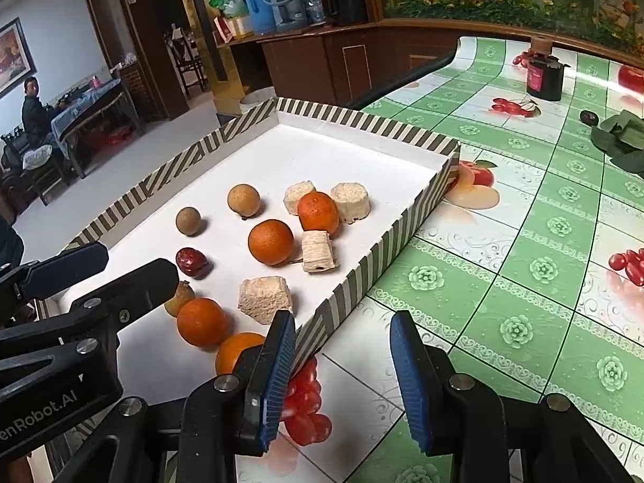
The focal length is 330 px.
<question>Tell me the distance between the dark jar at pixel <544, 76> and the orange at pixel <271, 240>.
[A] 89 cm
[B] 62 cm
[C] 43 cm</question>
<answer>[C]</answer>
<question>Checking: how far is the dark jar at pixel <544, 76> from my camera right now?
[A] 58 cm
[B] 36 cm</question>
<answer>[B]</answer>
<question>Set the gripper width for the orange at pixel <271, 240>: how wide is it?
[A] 3 cm
[B] 6 cm</question>
<answer>[A]</answer>
<question>Which has the larger distance to the camera, the small dark fruit at pixel <589, 118> or the orange at pixel <271, 240>?
[A] the orange
[B] the small dark fruit</question>
<answer>[B]</answer>
<question>How far away from the viewer does the tray at pixel <377, 264> sit?
[A] 10 cm
[B] 20 cm</question>
<answer>[B]</answer>
<question>What distance is there between the tray at pixel <377, 264> and the small dark fruit at pixel <589, 118>?
[A] 9 cm
[B] 36 cm
[C] 18 cm
[D] 74 cm</question>
<answer>[B]</answer>
